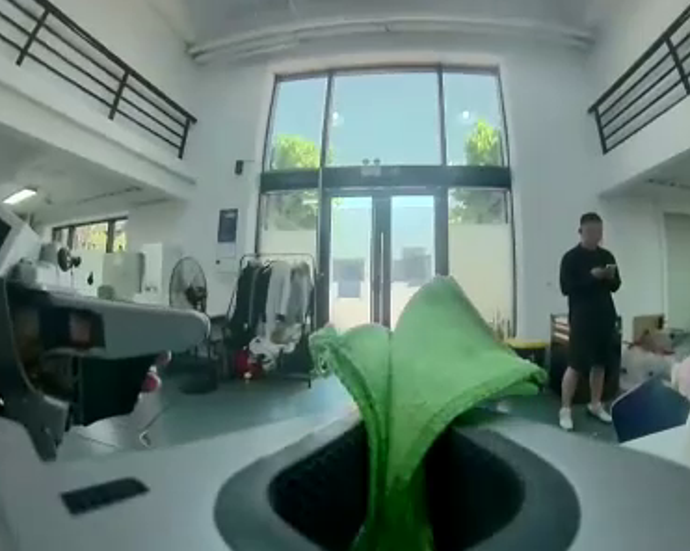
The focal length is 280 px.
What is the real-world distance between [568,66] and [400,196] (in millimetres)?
3148

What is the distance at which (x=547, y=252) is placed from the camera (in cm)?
265.2

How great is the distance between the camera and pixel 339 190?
3481 millimetres

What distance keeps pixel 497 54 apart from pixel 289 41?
2912mm

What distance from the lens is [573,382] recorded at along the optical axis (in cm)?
168.4

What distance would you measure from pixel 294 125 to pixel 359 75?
3.952 feet

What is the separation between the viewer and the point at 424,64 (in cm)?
324.7

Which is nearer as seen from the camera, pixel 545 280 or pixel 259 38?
pixel 545 280

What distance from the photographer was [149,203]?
3844 millimetres

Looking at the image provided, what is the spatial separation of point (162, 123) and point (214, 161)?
2.913 feet

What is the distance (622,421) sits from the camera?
695 mm

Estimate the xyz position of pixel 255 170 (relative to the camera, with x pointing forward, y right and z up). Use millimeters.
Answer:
(3526, -1192, 1345)

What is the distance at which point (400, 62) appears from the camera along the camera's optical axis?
3295 millimetres

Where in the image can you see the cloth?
(417, 350)

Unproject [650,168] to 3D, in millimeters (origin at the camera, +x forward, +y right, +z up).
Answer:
(1570, 2837, 1018)

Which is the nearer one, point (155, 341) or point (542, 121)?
point (155, 341)

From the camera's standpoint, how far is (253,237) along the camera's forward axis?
3.613 meters

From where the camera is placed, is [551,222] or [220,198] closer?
[551,222]
